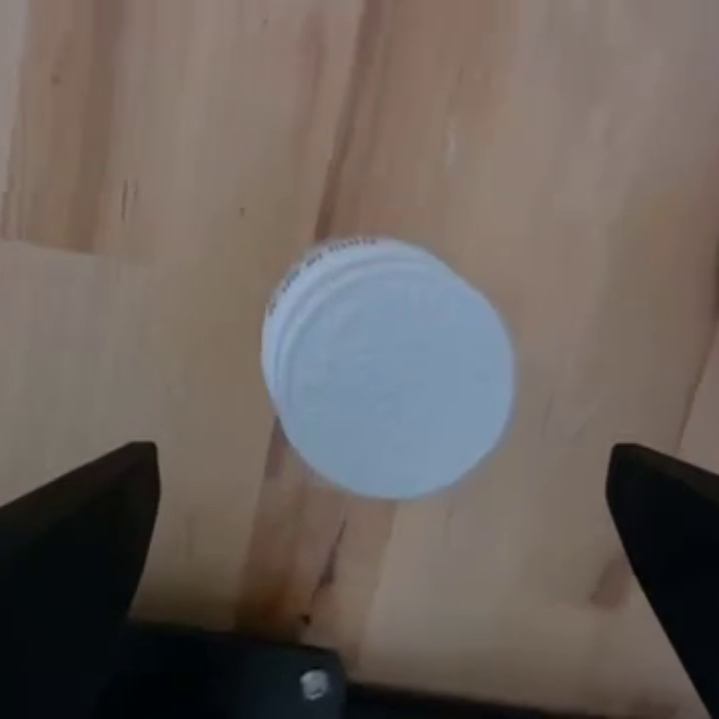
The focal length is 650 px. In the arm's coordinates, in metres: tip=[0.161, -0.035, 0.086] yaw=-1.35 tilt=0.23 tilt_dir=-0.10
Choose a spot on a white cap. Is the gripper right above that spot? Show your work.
White cap: pixel (386, 352)
Where the gripper would land: (389, 466)
Offset right in the picture ≈ 0.000 m
Offset up in the picture ≈ 0.021 m
Picture right, in the arm's axes = (cos(yaw), sin(yaw)) = (cos(-1.35), sin(-1.35)) = (0.219, -0.976)
Picture up, in the arm's axes = (-sin(yaw), cos(yaw)) = (0.976, 0.219)
Move = offset right × picture right + offset up × picture up = 0.000 × (0.219, -0.976) + 0.021 × (0.976, 0.219) = (0.020, 0.005) m
New position = tip + move = (0.161, -0.035) + (0.020, 0.005) = (0.181, -0.030) m
Distance to move = √(0.020² + 0.005²) = 0.021 m
Lined up (within 0.02 m)? 0.021 ≥ 0.02, so no
